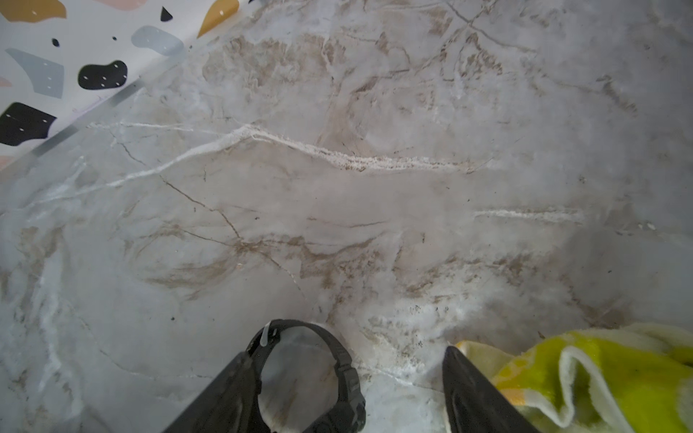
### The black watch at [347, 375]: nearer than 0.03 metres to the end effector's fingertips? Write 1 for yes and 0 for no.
0

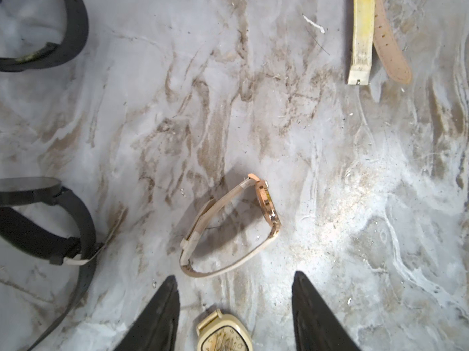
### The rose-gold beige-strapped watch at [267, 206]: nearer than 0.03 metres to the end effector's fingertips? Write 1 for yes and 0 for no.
0

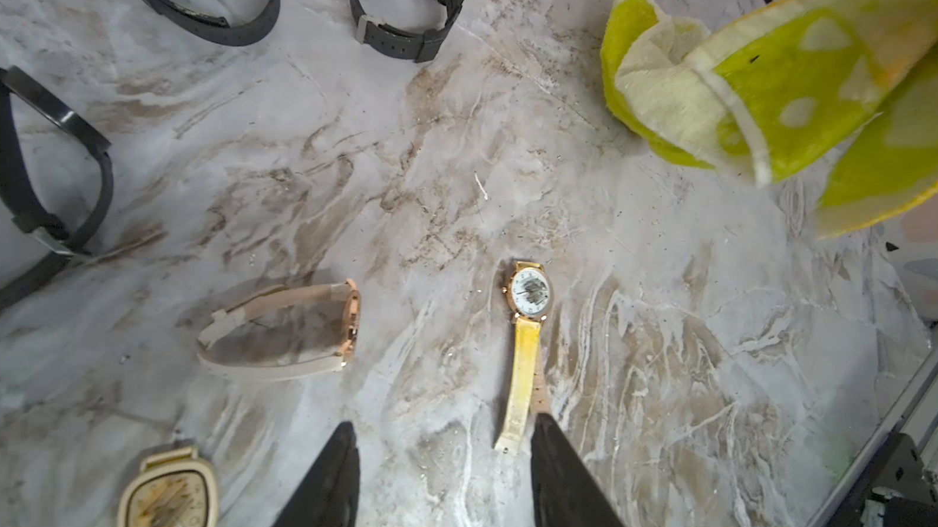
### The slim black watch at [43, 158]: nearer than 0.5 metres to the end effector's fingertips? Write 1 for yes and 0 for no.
1

